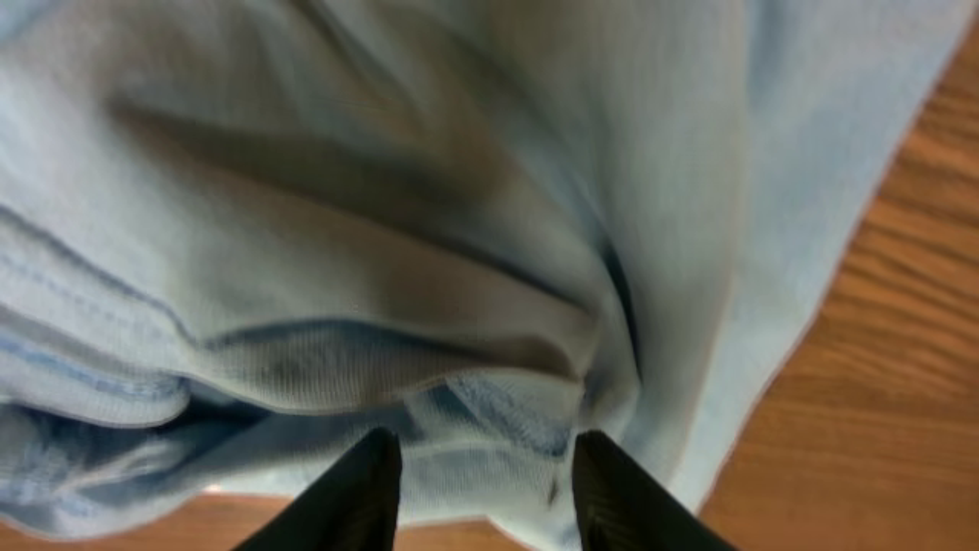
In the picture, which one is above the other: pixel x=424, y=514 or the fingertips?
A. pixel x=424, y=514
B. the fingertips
B
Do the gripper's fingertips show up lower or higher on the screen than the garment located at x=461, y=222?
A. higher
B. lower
B
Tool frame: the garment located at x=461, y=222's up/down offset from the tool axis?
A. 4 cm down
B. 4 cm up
B
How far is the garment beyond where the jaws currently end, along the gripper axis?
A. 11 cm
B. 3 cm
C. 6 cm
B
